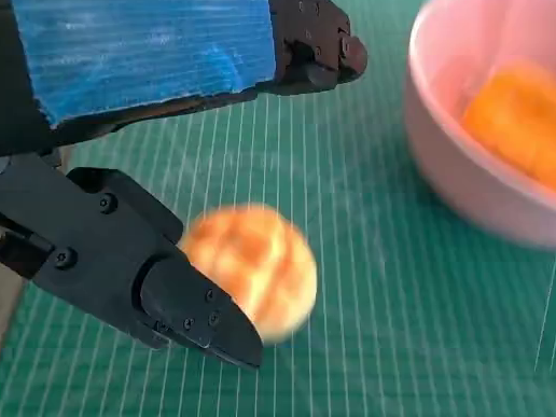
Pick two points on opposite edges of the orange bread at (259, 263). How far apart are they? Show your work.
True size ≈ 7.5 cm
Edges: (213, 212), (307, 315)
Size in the image = √((307 - 213)² + (315 - 212)²) = 139 px
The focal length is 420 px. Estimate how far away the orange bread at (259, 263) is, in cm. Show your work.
Distance = focal length × true size / size in the image = 420 × 7.5 / 139 = 22.7 cm
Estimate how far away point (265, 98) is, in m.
0.34
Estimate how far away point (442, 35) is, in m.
0.29
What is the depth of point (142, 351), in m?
0.23
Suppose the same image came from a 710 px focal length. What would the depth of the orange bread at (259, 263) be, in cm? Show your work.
Distance = focal length × true size / size in the image = 710 × 7.5 / 139 = 38.3 cm
